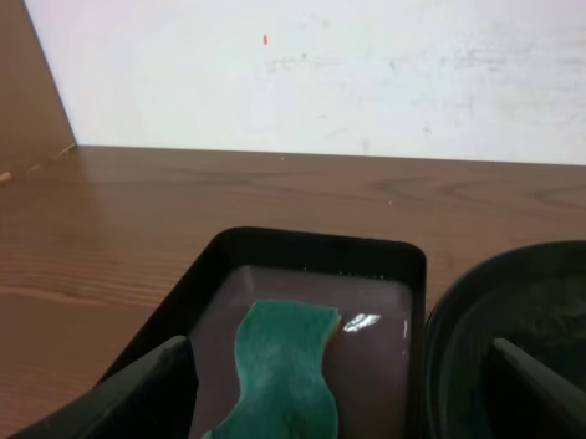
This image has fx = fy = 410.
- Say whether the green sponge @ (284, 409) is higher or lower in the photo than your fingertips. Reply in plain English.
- In the photo, the green sponge @ (284, 409) appears lower than the fingertips.
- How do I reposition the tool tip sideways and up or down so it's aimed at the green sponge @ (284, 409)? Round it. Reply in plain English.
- Just 3 cm to the left and 13 cm down.
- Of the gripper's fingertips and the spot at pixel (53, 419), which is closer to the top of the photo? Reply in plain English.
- The gripper's fingertips are closer to the top edge than the spot at pixel (53, 419).
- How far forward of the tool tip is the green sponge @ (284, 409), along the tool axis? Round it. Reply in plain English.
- Roughly 9 cm.
